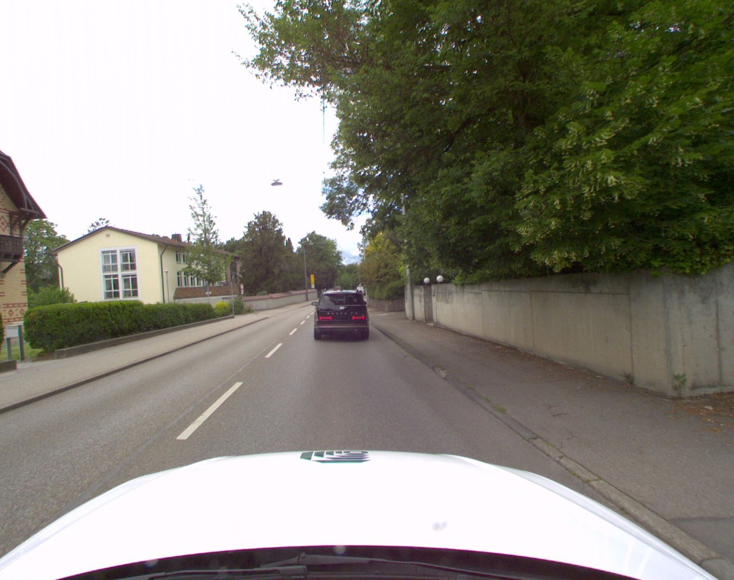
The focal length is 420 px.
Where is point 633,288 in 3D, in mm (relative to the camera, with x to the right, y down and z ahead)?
(3470, -13, 5830)

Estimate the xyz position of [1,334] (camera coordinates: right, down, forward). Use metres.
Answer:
(-9.52, 1.15, 9.92)

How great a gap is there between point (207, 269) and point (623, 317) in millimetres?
50328

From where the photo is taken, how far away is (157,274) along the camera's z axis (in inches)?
1751

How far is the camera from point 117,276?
146 ft

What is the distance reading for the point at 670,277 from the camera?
211 inches

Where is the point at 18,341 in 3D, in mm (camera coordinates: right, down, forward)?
(-11045, 1616, 12107)

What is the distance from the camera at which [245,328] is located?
24449 mm

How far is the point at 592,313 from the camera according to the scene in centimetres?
673

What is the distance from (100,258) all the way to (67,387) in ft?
146

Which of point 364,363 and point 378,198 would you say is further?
point 378,198

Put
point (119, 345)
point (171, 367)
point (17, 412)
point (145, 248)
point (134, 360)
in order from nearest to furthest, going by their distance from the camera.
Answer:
point (17, 412)
point (171, 367)
point (134, 360)
point (119, 345)
point (145, 248)

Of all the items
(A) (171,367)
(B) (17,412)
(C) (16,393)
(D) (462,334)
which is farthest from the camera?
(D) (462,334)

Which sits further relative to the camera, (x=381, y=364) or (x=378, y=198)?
(x=378, y=198)

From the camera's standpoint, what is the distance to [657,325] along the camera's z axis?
5471mm

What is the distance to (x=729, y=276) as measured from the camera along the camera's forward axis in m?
5.41

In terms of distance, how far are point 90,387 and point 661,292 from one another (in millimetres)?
9912

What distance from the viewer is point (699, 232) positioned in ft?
17.0

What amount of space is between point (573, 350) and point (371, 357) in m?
4.75

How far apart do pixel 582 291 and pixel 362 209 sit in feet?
64.0

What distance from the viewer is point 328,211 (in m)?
22.9

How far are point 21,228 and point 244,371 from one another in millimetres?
22038

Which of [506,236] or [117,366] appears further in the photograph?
[117,366]
